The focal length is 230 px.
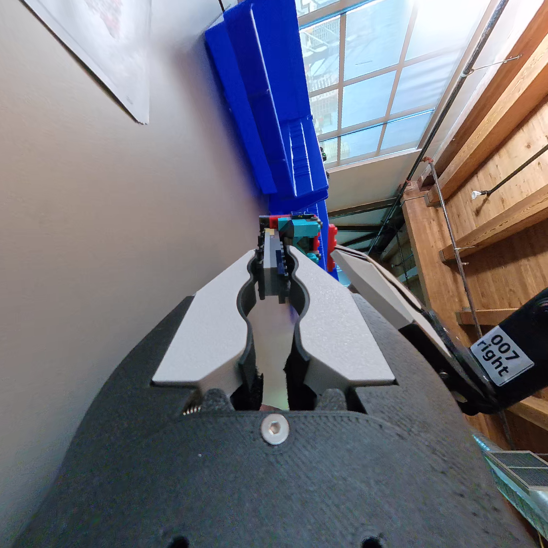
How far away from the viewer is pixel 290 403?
273 millimetres

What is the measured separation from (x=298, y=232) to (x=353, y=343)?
0.306ft

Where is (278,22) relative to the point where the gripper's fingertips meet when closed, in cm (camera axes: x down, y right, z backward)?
(-41.3, 0.7, -24.1)

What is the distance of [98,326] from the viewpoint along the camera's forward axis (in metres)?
0.08

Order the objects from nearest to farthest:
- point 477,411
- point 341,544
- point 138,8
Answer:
point 341,544, point 138,8, point 477,411

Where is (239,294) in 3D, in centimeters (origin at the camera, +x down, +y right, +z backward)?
(0.8, -1.4, -9.5)

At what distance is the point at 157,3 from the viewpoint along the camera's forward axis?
0.15 m

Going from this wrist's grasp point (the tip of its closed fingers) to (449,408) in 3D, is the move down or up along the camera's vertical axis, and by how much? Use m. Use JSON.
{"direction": "down", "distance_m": 0.050}

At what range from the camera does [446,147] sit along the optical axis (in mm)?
3708

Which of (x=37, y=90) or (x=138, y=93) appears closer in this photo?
(x=37, y=90)

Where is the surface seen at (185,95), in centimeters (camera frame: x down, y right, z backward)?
(-13.3, -6.6, -17.1)

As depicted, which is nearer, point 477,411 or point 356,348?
point 356,348

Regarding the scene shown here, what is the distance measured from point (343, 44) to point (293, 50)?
2939 mm

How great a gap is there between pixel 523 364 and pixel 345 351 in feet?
0.60

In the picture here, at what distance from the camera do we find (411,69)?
2.74 m

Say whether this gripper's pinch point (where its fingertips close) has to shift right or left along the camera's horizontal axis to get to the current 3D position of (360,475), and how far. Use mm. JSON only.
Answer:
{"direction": "right", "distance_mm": 16}

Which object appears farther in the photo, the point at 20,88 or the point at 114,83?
the point at 114,83

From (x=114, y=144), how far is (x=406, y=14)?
353.5cm

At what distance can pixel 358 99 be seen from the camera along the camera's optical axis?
3.06m

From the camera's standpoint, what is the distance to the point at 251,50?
0.22m

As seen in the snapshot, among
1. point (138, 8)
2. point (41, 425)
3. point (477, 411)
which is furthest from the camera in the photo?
point (477, 411)

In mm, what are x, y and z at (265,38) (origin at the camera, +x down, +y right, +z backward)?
(-417, -14, -407)

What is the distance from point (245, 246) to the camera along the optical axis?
24.9cm

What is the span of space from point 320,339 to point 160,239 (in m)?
0.10

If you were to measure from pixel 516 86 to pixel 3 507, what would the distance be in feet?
13.49

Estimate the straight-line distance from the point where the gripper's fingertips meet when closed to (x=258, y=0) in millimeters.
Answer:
479

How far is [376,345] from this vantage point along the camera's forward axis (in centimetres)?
7.3
